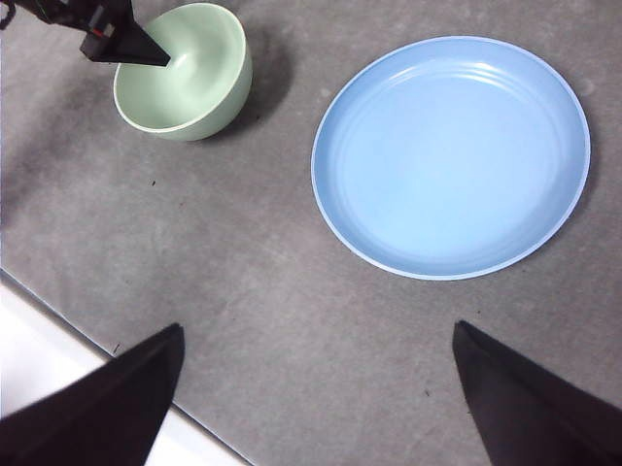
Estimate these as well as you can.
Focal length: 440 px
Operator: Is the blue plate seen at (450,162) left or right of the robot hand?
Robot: Right
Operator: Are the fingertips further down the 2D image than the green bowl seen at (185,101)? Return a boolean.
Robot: True
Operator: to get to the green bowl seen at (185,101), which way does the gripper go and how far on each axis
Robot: Left by 13.4 centimetres, up by 3.4 centimetres, forward by 35.5 centimetres
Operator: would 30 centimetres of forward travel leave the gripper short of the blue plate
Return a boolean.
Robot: False
